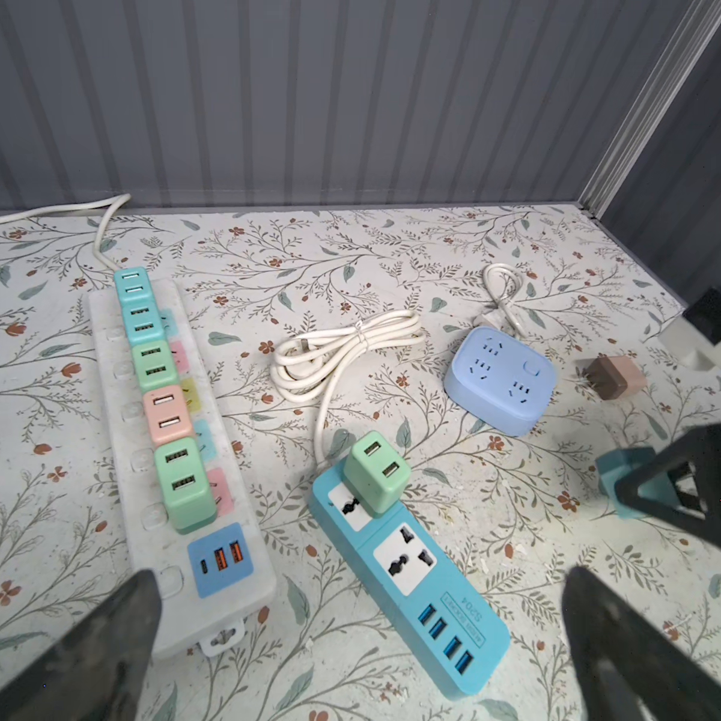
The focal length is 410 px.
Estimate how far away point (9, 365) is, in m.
0.355
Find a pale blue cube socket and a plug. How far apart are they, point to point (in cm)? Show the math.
Pale blue cube socket: at (501, 379), depth: about 39.9 cm
Plug: at (377, 471), depth: about 26.6 cm
Gap in the image plane: about 13.8 cm
Depth gap = 39.9 - 26.6 = 13.3 cm
Straight-line distance = sqrt(gap in the image plane^2 + depth gap^2) = sqrt(13.8^2 + 13.3^2) = 19.2 cm
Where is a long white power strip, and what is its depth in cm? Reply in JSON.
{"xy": [205, 622], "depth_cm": 23.9}
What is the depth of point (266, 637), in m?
0.264
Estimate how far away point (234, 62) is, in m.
0.475
